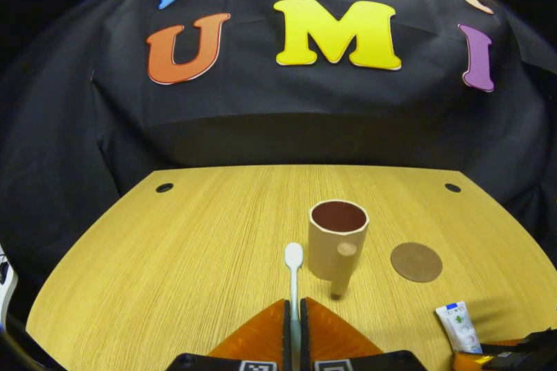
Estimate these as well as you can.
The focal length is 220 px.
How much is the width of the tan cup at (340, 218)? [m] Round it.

0.07 metres.

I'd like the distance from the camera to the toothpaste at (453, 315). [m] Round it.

0.20 metres.

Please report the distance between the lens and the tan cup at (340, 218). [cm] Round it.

30 centimetres.

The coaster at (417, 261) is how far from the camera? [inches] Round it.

12 inches.

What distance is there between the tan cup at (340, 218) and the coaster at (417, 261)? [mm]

151 millimetres.

